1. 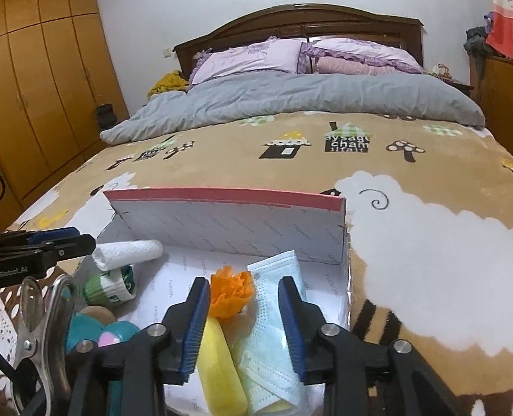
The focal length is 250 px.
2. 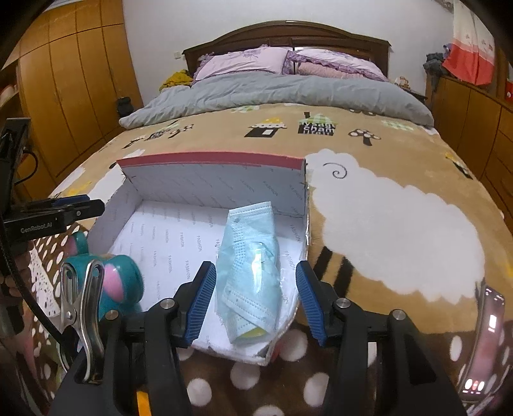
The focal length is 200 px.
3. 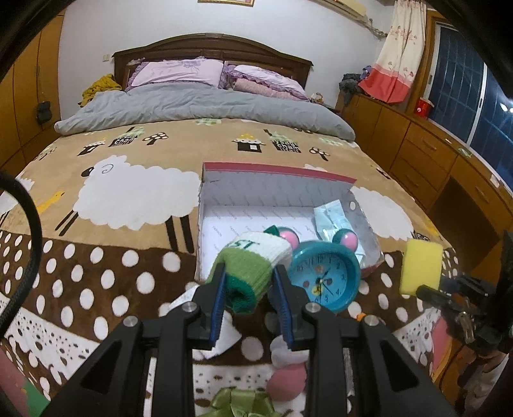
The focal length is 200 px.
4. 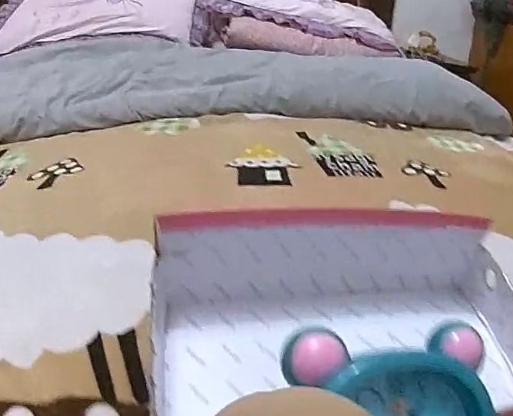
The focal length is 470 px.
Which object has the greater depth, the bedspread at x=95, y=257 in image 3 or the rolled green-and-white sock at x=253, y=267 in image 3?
That would be the bedspread.
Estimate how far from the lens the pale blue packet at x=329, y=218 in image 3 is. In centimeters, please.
Somewhere near 32.1 centimetres.
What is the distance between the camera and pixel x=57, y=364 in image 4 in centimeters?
It's roughly 32.3 centimetres from the lens.
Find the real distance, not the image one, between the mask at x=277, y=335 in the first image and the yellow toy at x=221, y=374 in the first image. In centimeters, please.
Around 4.8 centimetres.
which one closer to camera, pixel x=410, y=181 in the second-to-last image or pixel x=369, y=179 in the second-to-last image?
Pixel x=369, y=179 in the second-to-last image sits closer.
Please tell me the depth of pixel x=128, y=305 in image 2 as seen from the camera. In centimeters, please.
It's 10.4 centimetres away.
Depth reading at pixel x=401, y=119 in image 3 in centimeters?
Estimated at 111.4 centimetres.
